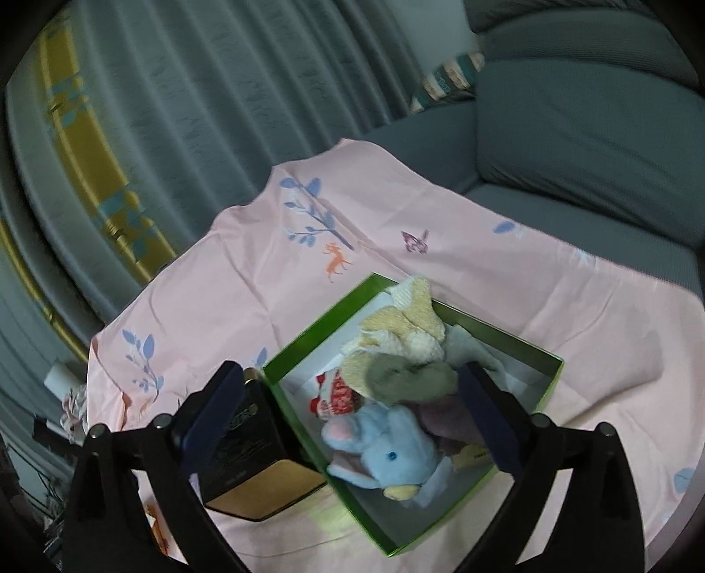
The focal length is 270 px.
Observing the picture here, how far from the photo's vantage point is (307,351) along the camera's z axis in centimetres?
35.0

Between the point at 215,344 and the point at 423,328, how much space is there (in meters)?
0.471

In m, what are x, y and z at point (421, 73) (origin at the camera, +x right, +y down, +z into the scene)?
(0.315, -1.013, 0.948)

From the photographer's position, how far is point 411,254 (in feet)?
1.566

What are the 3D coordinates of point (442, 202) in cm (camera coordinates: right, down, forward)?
(17.7, -17.3, 50.5)

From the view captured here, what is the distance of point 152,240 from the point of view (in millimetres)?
809

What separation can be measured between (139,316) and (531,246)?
84.8 centimetres

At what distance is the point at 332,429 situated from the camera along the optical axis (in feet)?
0.676

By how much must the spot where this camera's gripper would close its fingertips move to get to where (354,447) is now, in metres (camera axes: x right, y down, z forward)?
(-0.001, 0.095, 0.070)

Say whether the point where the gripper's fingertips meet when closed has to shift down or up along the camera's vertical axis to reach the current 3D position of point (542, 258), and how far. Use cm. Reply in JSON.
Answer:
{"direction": "up", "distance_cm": 8.5}

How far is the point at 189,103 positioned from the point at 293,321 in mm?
874

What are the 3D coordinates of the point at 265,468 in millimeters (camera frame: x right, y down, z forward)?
(-77, 156, 190)

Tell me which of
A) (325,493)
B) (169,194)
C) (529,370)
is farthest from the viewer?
(169,194)

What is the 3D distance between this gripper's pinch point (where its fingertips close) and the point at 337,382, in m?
0.179

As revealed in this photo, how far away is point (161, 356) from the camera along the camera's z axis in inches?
20.57

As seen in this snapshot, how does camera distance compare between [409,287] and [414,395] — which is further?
[409,287]

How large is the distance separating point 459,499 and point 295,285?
48.2 centimetres

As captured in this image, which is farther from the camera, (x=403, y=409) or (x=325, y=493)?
(x=325, y=493)

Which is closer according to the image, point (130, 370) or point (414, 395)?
point (414, 395)

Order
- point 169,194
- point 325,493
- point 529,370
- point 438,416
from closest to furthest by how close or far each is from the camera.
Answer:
point 438,416
point 529,370
point 325,493
point 169,194

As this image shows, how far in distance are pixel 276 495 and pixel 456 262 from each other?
0.413 metres

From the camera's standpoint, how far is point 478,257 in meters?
0.412

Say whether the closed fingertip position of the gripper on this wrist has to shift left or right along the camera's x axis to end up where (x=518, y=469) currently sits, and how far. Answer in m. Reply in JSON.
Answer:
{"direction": "right", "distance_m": 0.047}

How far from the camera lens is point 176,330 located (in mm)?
526

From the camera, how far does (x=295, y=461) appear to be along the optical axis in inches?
8.06

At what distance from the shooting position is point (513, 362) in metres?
0.224

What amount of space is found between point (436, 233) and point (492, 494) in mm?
423
